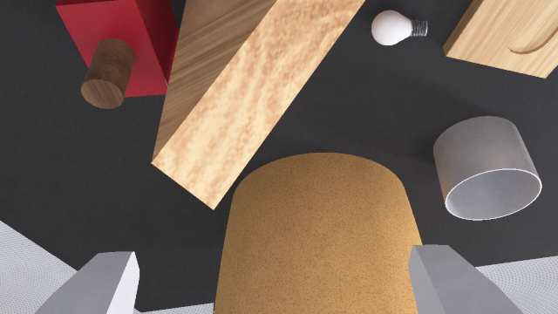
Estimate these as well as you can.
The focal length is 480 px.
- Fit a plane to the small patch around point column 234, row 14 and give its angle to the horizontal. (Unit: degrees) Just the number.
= 90
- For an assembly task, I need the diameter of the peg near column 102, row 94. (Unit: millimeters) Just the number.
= 24
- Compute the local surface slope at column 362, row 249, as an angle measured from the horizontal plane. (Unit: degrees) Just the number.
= 88
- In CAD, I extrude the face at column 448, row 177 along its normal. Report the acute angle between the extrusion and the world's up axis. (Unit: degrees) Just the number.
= 90
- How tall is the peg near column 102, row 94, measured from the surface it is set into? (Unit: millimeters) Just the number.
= 38
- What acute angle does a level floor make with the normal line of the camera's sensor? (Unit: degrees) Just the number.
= 39
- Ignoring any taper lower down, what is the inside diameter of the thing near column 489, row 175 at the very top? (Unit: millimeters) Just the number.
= 80
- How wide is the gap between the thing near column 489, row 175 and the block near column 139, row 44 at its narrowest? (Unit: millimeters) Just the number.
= 255
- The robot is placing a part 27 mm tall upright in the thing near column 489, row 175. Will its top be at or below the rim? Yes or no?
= yes
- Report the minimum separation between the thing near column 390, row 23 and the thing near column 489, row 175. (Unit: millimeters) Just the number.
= 124
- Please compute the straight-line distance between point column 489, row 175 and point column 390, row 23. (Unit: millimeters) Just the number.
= 232
